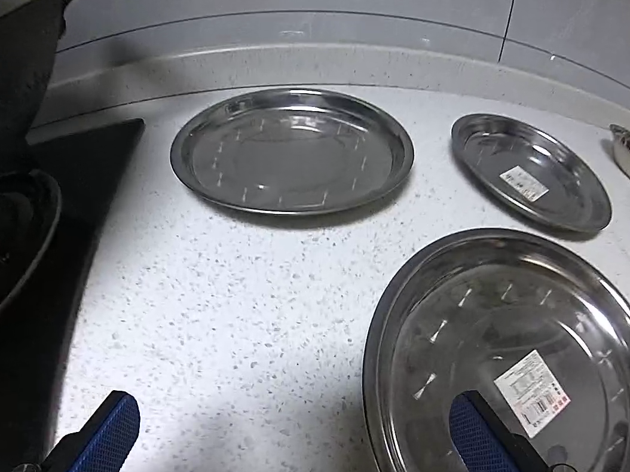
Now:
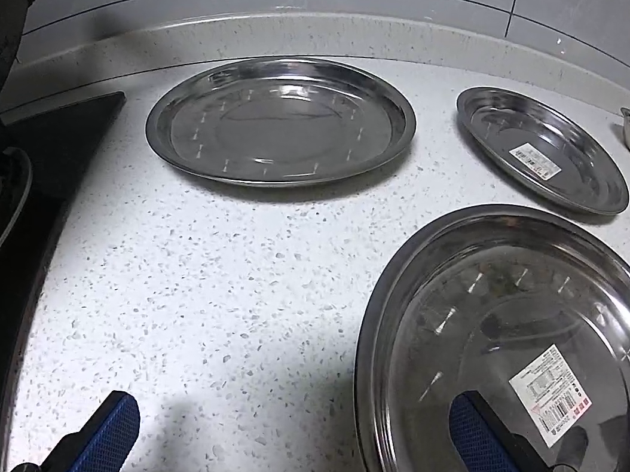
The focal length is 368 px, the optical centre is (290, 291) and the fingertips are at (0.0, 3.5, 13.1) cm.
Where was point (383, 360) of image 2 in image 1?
[385, 365]
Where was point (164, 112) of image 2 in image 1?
[186, 141]
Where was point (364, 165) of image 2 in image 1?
[367, 195]
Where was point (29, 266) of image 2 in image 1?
[66, 283]
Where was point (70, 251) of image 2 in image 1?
[106, 270]
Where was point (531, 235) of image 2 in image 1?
[516, 254]
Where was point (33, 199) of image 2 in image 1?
[64, 222]
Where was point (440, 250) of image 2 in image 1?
[434, 269]
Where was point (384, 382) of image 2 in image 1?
[386, 383]
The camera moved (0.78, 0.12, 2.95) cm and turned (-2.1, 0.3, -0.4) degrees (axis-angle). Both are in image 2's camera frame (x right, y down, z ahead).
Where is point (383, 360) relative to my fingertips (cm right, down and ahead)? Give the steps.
Match in image 1: (385, 365)
Lens distortion: small
With the camera's turn undone = (385, 365) rotated by (2.1, -0.3, 0.4) degrees = (382, 352)
Shift in y = 352 - 360 = -8 px, too small to triangulate
Depth ≈ 14.1 cm
Right of the camera = (x - centre x) × depth / focal length = (383 - 290) × 14.1 / 368 = 3.6 cm
Down from the camera = (y - centre y) × depth / focal length = (360 - 291) × 14.1 / 368 = 2.6 cm
Offset = (right, down, depth) - fingertips = (3.6, 2.6, 14.1) - (0.0, 3.5, 13.1) = (3.6, -0.9, 1.0) cm
Would closing now pinch that exact spot? maybe
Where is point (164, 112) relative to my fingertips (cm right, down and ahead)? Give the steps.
Match in image 1: (186, 141)
Lens distortion: too large to triangulate
Depth ≈ 23.7 cm
Right of the camera ≈ -9.4 cm
Down from the camera ≈ -13.2 cm
Offset = (right, down, depth) - fingertips = (-9.4, -13.2, 23.7) - (0.0, 3.5, 13.1) = (-9.4, -16.7, 10.6) cm
Would closing now pinch that exact spot? no
